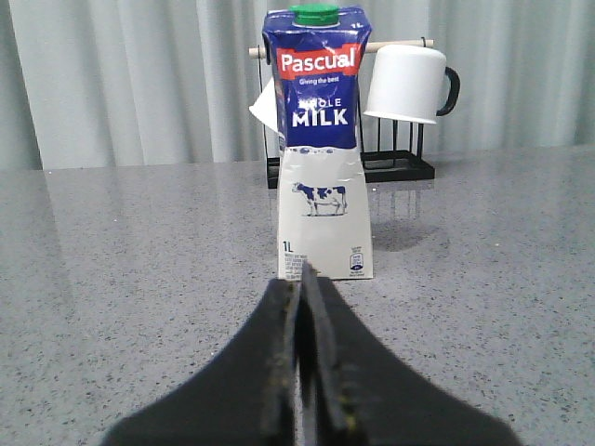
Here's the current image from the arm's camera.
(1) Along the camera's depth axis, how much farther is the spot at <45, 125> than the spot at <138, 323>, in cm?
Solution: About 45 centimetres.
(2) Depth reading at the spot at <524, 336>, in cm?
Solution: About 28 centimetres.
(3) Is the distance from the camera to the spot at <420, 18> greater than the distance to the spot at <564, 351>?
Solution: Yes.
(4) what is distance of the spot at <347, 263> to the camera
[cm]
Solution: About 35 centimetres.
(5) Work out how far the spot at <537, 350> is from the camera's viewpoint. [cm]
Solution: About 27 centimetres.
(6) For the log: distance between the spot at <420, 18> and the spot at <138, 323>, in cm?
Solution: About 61 centimetres.
